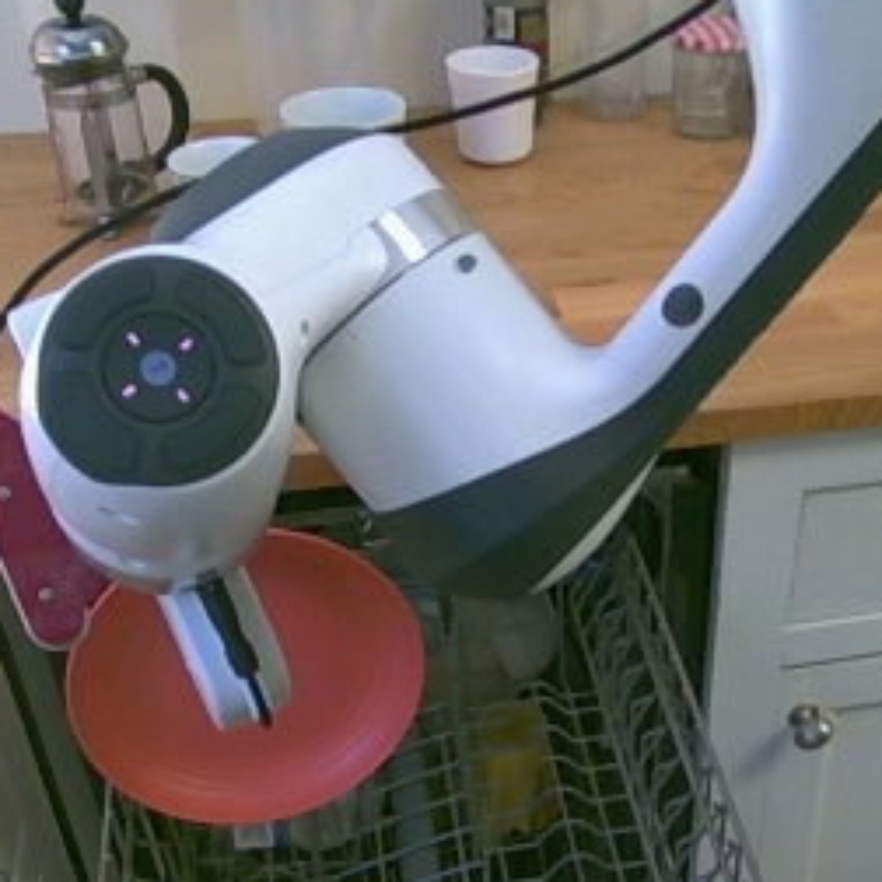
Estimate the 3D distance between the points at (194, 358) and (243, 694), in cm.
19.4
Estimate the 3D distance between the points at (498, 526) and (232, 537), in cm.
11.7
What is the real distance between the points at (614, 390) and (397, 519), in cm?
9.0
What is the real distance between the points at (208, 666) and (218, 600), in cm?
3.1
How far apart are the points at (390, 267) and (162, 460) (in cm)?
10.7
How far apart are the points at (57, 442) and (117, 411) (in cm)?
2.6
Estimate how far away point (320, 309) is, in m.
0.44
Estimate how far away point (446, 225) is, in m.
0.47
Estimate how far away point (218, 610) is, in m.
0.55
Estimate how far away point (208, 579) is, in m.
0.56
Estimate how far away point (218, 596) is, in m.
0.56
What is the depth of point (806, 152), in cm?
42.6
